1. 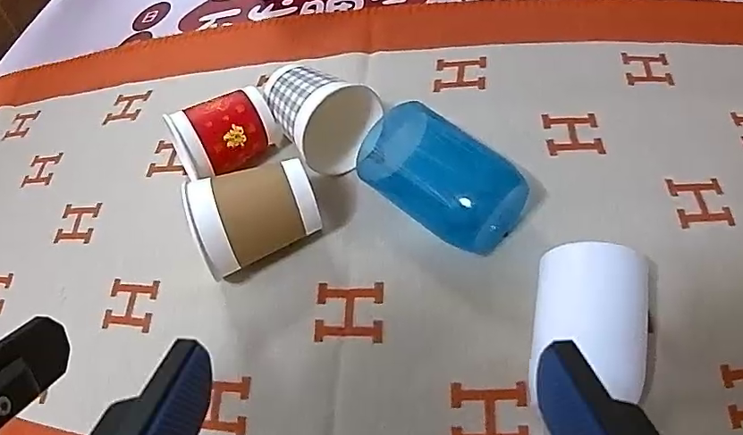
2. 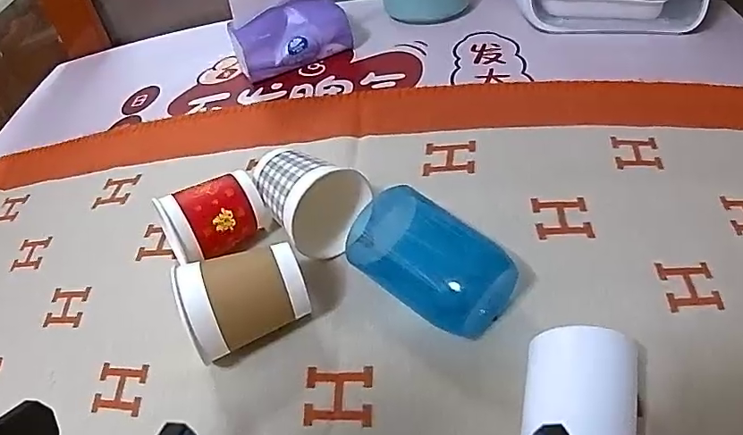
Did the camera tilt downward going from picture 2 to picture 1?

Yes

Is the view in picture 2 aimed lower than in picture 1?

No

